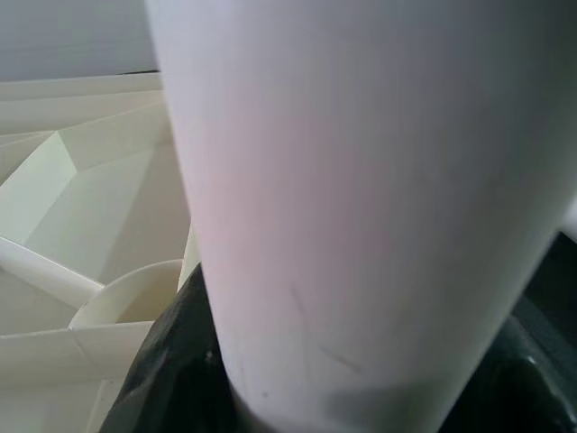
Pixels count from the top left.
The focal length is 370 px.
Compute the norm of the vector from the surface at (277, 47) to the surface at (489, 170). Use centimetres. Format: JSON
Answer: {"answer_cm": 2.9}
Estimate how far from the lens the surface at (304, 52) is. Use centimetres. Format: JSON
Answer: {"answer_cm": 4.1}
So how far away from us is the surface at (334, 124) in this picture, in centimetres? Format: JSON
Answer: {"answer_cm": 4.3}
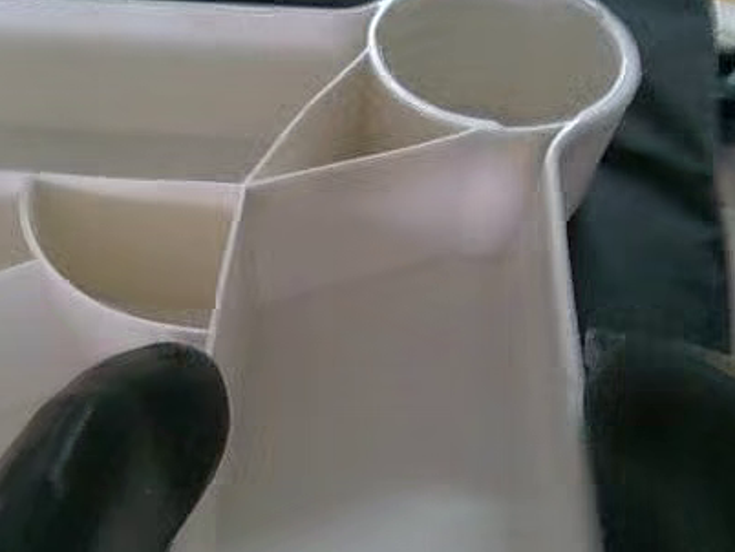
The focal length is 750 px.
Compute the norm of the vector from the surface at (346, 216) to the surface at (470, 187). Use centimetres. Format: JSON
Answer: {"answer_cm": 2.8}
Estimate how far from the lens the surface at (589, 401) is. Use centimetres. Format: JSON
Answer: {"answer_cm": 9.2}
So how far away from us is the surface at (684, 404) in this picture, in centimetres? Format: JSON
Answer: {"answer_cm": 7.7}
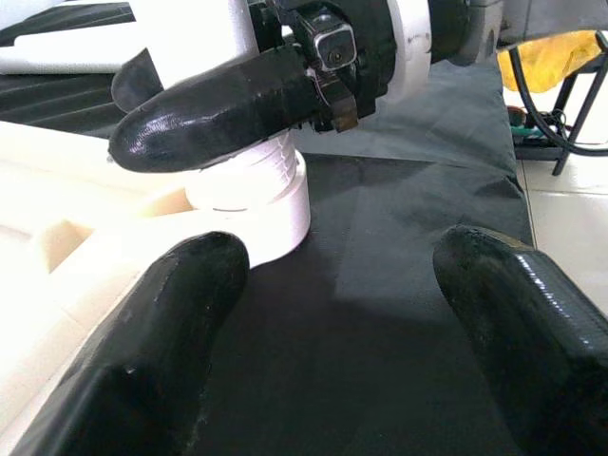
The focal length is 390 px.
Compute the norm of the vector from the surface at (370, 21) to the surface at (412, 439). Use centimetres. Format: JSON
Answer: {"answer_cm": 14.5}
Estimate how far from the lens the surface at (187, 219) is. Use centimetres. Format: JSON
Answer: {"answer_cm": 18.6}
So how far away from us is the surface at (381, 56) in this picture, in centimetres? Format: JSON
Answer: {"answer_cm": 13.4}
